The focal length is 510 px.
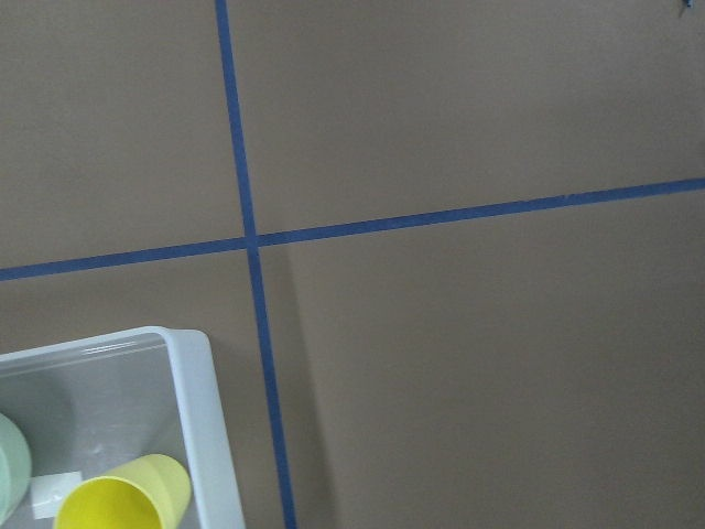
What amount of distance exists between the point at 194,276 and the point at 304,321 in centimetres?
10.1

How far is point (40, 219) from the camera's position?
44.0cm

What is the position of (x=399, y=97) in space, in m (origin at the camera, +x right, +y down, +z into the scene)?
(0.040, -0.146, 0.440)

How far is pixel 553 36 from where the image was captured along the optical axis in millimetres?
441

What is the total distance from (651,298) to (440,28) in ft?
0.955

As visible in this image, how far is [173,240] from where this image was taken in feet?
1.435

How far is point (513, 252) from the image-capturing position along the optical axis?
432 mm

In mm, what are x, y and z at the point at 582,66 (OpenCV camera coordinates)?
(197, -172, 439)

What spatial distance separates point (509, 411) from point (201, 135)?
0.350 metres

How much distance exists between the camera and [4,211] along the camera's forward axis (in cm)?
44.1

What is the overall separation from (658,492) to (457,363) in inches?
7.66

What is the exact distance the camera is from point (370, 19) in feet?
1.458

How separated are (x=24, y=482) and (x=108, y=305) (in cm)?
15.5

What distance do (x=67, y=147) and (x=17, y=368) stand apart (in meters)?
0.194

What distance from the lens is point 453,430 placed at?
0.425 m

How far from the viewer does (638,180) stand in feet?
1.421

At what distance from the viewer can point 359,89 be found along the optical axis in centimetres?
44.1

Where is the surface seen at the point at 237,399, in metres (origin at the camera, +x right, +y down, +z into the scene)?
(-0.097, 0.111, 0.430)
